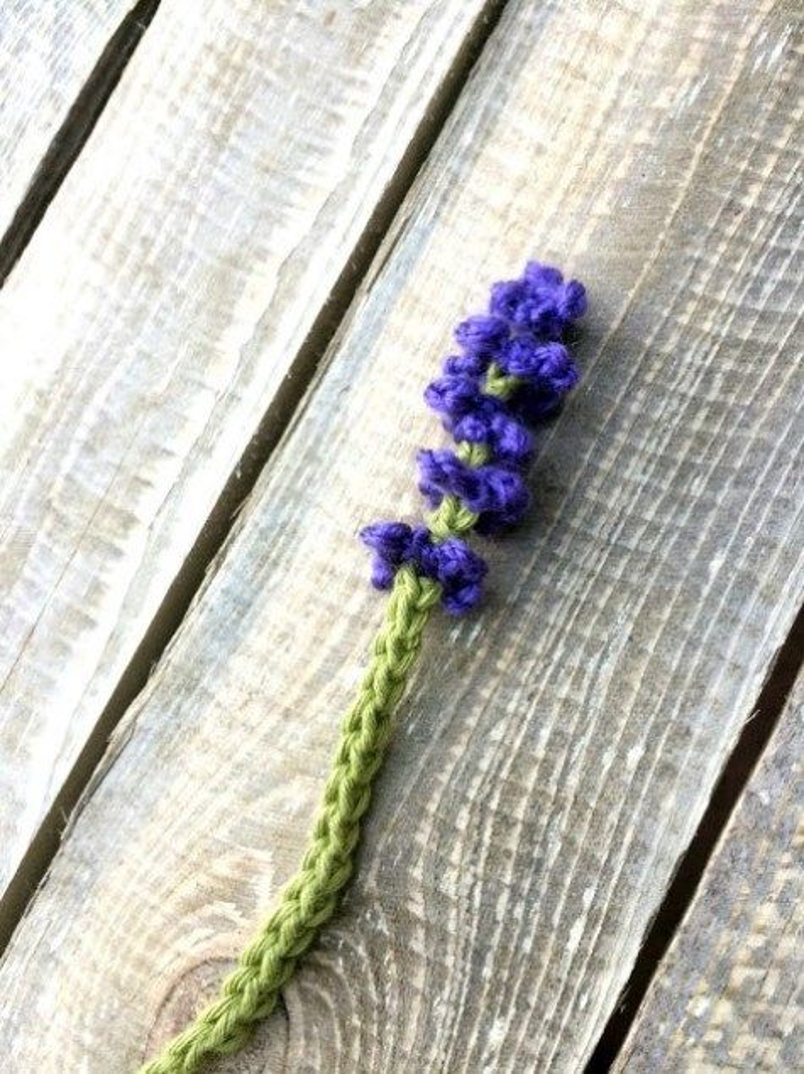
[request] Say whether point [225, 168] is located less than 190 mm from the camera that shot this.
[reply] No
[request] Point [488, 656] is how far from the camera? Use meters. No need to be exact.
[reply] Close to 0.33 m.
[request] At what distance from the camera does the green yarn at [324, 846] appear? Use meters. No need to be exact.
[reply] That's 0.33 m.
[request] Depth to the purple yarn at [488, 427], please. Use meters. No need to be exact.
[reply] Roughly 0.33 m.
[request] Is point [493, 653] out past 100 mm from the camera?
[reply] Yes
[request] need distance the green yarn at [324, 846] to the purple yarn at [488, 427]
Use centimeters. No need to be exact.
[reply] ~7 cm
